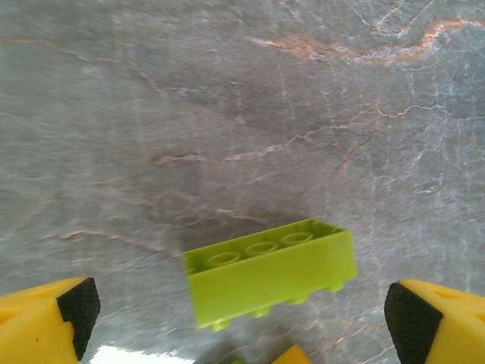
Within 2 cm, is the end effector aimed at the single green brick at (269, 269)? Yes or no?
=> Yes
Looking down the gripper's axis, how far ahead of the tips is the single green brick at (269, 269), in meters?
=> Around 0.013 m to go.
